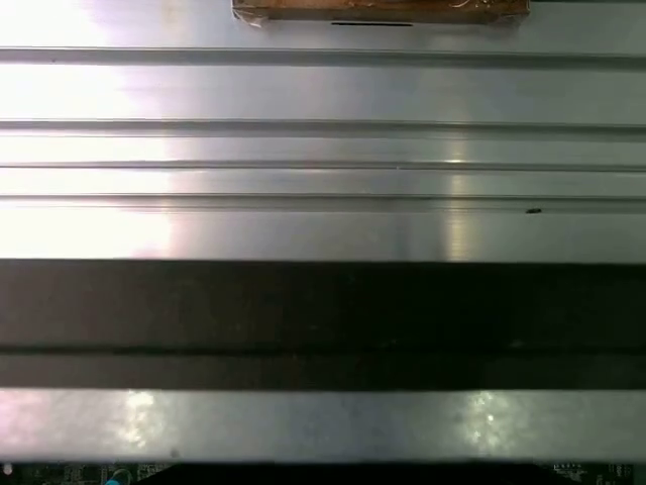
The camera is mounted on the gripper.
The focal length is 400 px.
The camera is separated from the point at [512, 215] by 22.3 cm.
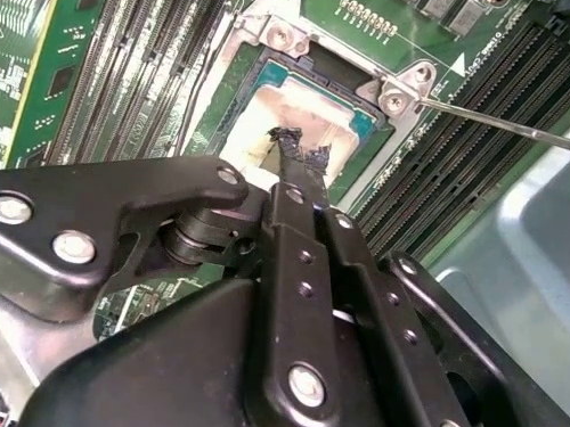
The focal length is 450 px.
The camera is separated from the point at [234, 252] by 11.3 cm.
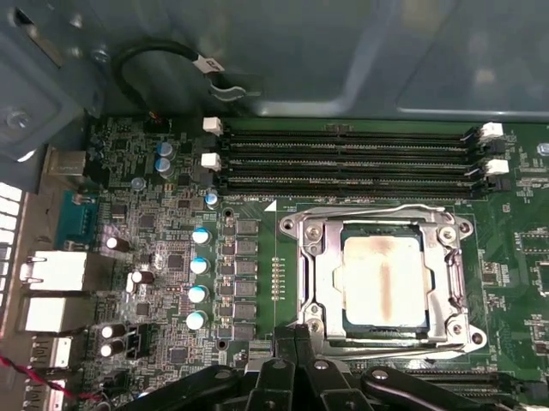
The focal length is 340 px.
The camera is separated from the point at [540, 243] by 18.0 cm.
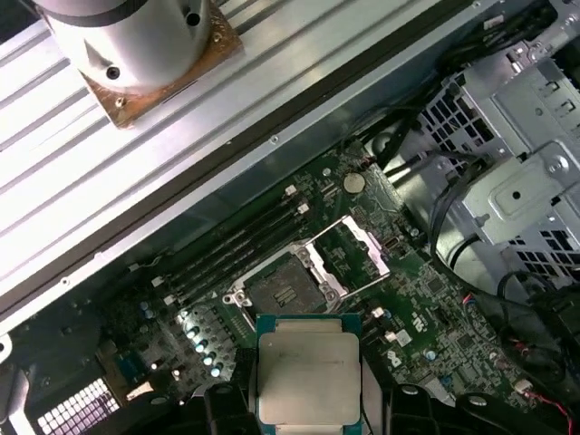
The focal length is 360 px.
The camera is separated from the point at [312, 346] by 15.1 cm.
